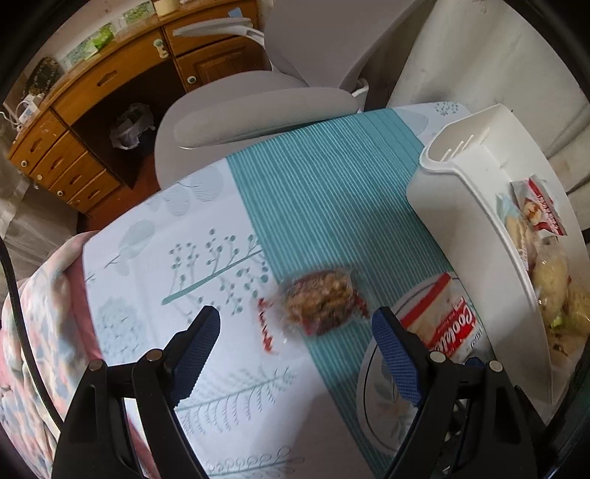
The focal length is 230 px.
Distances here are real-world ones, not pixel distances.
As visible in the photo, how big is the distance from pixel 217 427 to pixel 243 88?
72.8 centimetres

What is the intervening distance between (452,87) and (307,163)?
0.346 m

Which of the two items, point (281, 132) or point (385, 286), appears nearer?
point (385, 286)

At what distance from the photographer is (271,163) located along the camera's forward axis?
221 mm

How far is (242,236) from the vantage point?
19.9cm

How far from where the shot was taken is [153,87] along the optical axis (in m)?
0.826

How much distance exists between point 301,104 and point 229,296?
22.5 cm

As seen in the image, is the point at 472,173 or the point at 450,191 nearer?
the point at 450,191

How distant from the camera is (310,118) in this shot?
232mm

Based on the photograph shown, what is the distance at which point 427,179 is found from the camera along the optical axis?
0.158 m

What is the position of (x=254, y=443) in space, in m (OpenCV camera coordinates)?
(-0.035, 0.174, 0.147)

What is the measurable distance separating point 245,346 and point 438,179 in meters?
0.207

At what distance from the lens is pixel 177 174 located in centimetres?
45.2

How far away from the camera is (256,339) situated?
17.5 cm

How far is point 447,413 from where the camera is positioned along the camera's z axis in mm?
43

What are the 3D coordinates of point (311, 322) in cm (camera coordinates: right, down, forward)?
(1.3, 5.1, 15.5)

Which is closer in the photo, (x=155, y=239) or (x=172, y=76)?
(x=155, y=239)

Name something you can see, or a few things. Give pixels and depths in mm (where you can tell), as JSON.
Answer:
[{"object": "white basket", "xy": [457, 221], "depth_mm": 151}, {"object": "grey office chair", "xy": [258, 111], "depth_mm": 217}, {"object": "wooden desk", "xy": [111, 85]}, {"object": "floral blanket", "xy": [33, 332]}]
